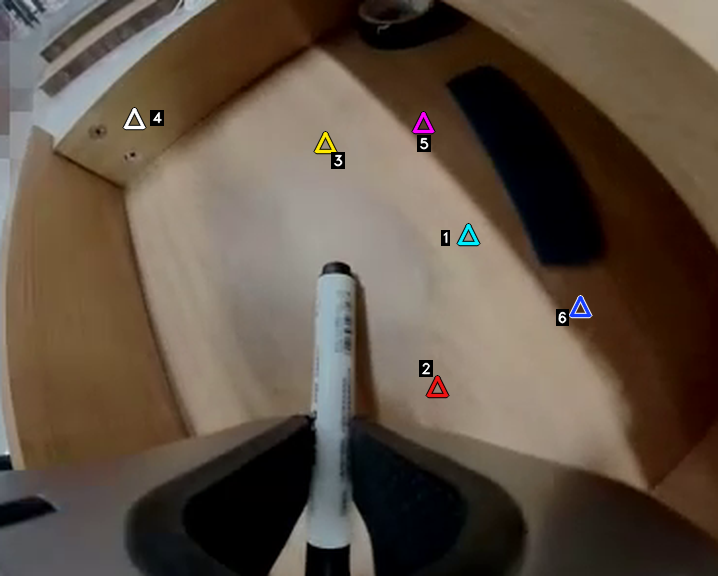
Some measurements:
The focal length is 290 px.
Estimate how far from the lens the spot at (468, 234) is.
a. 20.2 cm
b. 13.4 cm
b
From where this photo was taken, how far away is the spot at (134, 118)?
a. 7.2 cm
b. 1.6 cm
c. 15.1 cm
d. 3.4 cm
c
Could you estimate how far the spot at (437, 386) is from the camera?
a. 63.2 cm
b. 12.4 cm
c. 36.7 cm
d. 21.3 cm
b
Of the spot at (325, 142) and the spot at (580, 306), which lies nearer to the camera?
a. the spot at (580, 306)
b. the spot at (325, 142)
a
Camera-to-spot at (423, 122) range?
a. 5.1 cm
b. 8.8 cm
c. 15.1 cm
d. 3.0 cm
c
